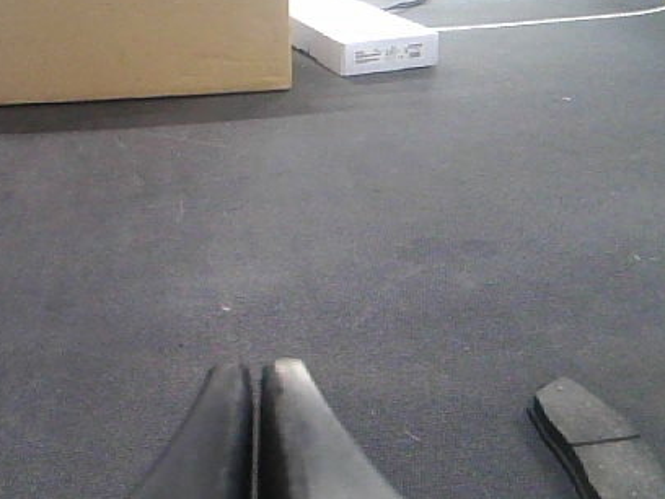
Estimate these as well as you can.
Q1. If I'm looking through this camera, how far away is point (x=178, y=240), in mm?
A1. around 609 millimeters

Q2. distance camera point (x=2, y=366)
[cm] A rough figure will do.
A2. around 45 centimeters

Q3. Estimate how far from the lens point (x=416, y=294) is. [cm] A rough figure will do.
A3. around 53 centimeters

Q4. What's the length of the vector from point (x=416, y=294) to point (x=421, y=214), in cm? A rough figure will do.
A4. around 13 centimeters

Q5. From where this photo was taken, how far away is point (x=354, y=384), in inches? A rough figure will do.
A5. around 17 inches

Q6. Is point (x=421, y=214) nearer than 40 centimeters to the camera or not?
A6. no

